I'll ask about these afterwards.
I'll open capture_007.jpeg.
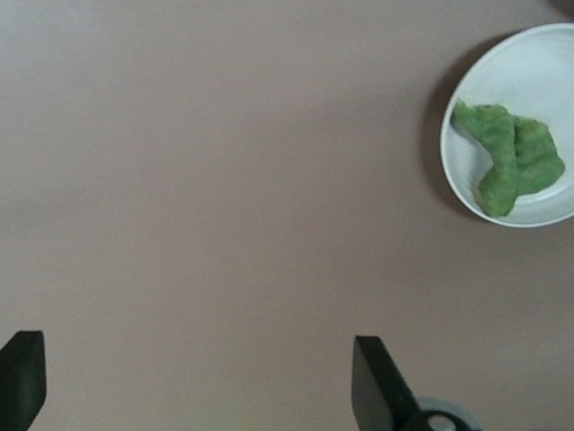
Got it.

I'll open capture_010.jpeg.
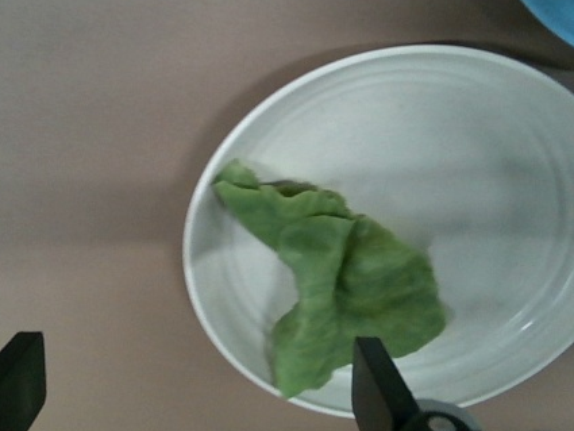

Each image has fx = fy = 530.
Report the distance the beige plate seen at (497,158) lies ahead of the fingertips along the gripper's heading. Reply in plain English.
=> Ignoring sideways offset, the beige plate seen at (497,158) is ahead of the fingertips along the gripper's axis by 0.081 m.
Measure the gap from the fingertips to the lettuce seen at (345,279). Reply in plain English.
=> Distance from the claw tips to the lettuce seen at (345,279) is estimated at 0.106 m.
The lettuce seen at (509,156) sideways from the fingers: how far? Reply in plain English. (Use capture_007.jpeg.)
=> Compared with the fingertips, the lettuce seen at (509,156) sits off to the side by 0.271 m right.
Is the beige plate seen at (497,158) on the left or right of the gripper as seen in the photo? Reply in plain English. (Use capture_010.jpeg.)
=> The beige plate seen at (497,158) lies to the gripper's right.
